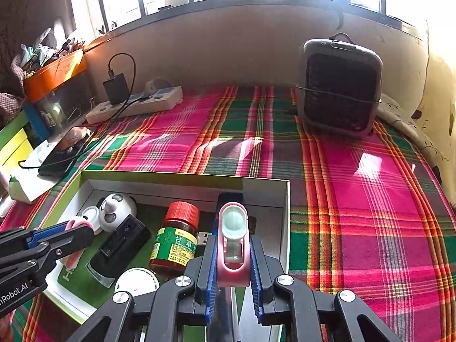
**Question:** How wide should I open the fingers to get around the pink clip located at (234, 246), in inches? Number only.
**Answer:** 0.7

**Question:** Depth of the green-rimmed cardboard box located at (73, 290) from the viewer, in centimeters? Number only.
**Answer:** 13.6

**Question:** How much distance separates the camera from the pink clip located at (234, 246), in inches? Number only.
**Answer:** 4.2

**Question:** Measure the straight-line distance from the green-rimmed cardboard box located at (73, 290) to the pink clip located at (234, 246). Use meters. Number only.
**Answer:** 0.171

